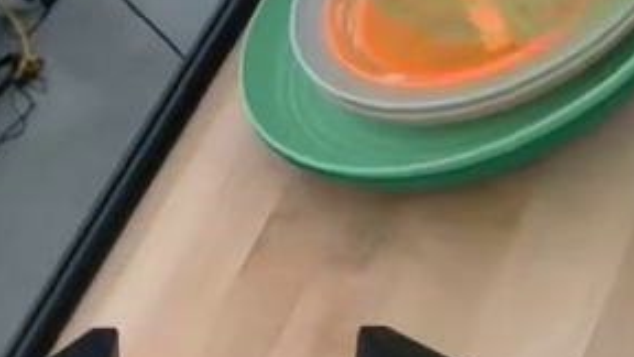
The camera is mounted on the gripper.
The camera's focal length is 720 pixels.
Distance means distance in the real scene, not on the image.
measured distance the spot at pixel column 89, row 137 to the spot at pixel column 71, row 53:
52.9 centimetres.
measured distance the spot at pixel column 164, row 175 to the spot at pixel column 516, row 351:
27.7 centimetres.
measured distance the spot at pixel column 172, row 168 to the spot at pixel column 428, row 157:
20.8 centimetres.
